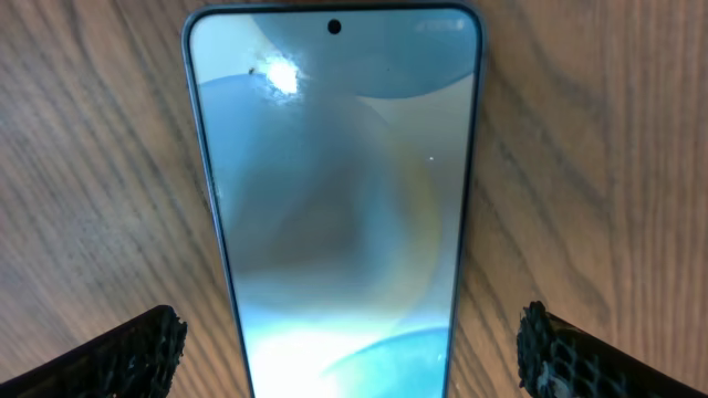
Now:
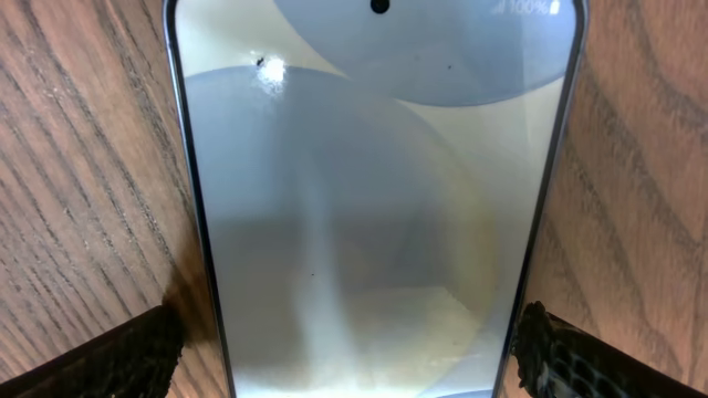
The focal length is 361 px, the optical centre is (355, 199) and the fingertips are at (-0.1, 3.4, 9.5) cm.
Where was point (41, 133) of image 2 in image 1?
[88, 132]
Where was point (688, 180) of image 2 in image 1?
[588, 149]
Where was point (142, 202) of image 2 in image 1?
[164, 183]
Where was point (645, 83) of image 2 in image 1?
[541, 75]
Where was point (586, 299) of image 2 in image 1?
[520, 249]
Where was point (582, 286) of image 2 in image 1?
[515, 239]
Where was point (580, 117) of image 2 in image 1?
[494, 104]
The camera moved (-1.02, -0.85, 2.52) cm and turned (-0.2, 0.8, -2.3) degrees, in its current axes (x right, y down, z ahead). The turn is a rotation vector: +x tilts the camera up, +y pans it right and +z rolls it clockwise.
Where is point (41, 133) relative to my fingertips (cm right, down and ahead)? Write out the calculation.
Match in image 1: (88, 132)
Lens distortion: small
Corrected for the turn = (88, 132) rotated by (0.2, -0.8, 2.3) degrees = (83, 119)
Disparity in x = 83 - 41 = 42 px
Pixels from centre = 83 - 355 = -272 px
Depth = (focal length · move right - pixels from centre · move ahead) / disparity = (361 · (-1.02) - (-272) · 2.52) / 42 = (-368.22 - (-685.44)) / 42 = 317.22 / 42 = 7.6 cm
Right of the camera = (x - centre x) · depth / focal length = (41 - 355) · 7.6 / 361 = -6.6 cm
Down from the camera = (y - centre y) · depth / focal length = (133 - 199) · 7.6 / 361 = -1.4 cm
Offset = (right, down, depth) - fingertips = (-6.6, -1.4, 7.6) - (-0.1, 3.4, 9.5) = (-6.5, -4.8, -1.9) cm
Between the fingers? no
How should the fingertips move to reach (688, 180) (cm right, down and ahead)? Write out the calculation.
Match in image 1: (588, 149)
Lens distortion: small
Corrected for the turn = (588, 149) rotated by (0.2, -0.8, 2.3) degrees = (583, 157)
Disparity in x = 583 - 688 = -105 px
Pixels from centre = 583 - 355 = 228 px
Depth = (focal length · move right - pixels from centre · move ahead) / disparity = (361 · (-1.02) - 228 · 2.52) / (-105) = (-368.22 - 574.56) / (-105) = -942.78 / (-105) = 9.0 cm
Right of the camera = (x - centre x) · depth / focal length = (688 - 355) · 9.0 / 361 = 8.3 cm
Down from the camera = (y - centre y) · depth / focal length = (180 - 199) · 9.0 / 361 = -0.5 cm
Offset = (right, down, depth) - fingertips = (8.3, -0.5, 9.0) - (-0.1, 3.4, 9.5) = (8.4, -3.9, -0.5) cm
Between the fingers? no
